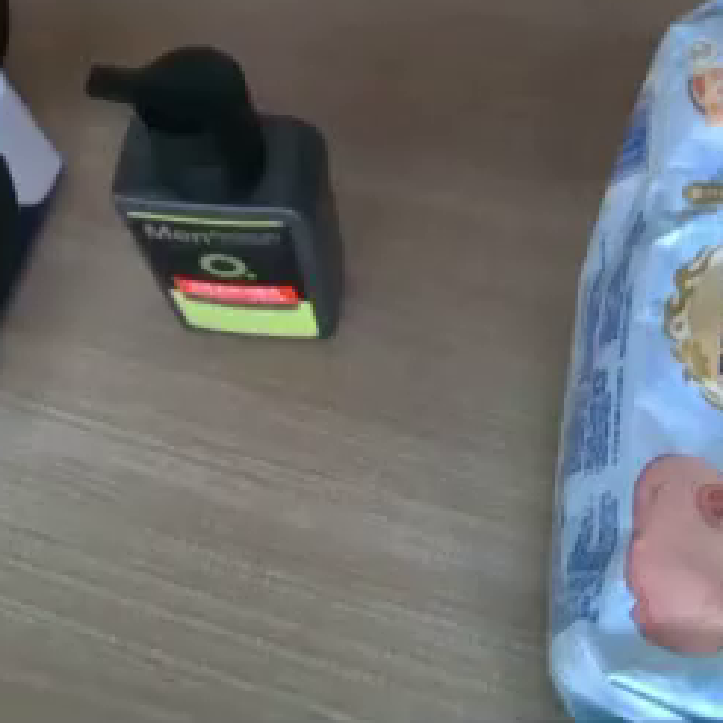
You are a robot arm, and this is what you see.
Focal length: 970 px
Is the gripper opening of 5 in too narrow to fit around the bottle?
No
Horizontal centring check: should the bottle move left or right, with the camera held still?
Right
